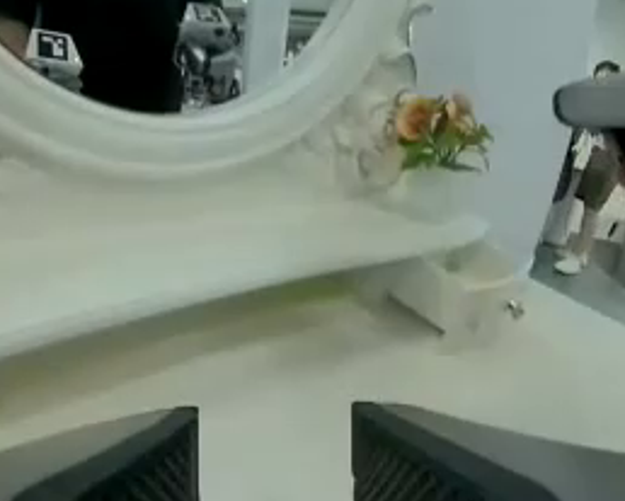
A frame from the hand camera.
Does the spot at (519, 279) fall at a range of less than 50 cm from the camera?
yes
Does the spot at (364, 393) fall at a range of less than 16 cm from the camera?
no
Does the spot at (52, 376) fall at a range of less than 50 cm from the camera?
yes
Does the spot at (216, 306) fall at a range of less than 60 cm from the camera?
yes
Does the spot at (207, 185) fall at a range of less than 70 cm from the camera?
yes
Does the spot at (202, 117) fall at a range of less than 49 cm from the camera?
yes
